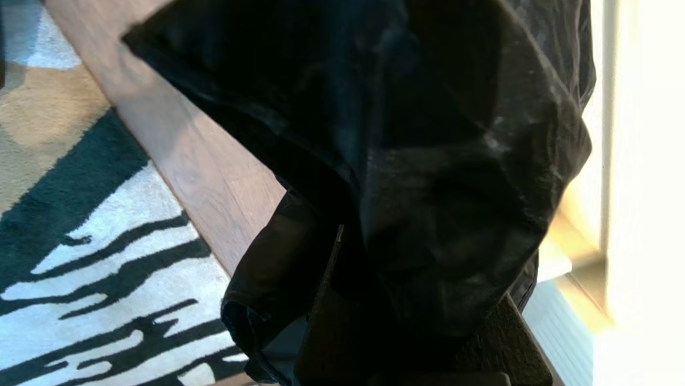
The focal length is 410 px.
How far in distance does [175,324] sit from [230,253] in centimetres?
19.8

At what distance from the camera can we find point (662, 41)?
19.4 cm

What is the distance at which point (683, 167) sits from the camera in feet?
0.773

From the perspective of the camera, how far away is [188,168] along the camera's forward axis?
0.650 m

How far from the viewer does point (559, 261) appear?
0.349m

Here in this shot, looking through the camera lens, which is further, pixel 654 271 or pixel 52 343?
pixel 52 343

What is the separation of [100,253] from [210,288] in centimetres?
19.0

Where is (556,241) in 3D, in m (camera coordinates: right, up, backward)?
(0.198, -0.045, -0.368)

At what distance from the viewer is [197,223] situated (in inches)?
27.52

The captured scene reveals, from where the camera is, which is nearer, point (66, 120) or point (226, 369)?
point (66, 120)

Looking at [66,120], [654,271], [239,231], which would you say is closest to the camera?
[654,271]

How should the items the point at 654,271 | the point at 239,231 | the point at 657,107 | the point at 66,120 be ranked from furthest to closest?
the point at 239,231 > the point at 66,120 > the point at 654,271 > the point at 657,107

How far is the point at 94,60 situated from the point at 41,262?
1.196 feet

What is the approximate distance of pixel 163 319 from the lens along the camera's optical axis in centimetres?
78.7

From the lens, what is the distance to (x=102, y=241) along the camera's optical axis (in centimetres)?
69.0

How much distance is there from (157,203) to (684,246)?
66.8 centimetres

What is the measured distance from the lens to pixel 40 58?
1.788 feet

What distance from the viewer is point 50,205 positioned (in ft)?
2.126

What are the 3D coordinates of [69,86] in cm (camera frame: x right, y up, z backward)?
(-37.0, 14.4, -56.7)

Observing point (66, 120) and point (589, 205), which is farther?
point (66, 120)

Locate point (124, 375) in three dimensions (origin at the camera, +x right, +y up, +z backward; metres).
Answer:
(-0.446, -0.374, -0.850)

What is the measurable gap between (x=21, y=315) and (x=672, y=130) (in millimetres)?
959

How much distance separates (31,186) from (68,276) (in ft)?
0.577
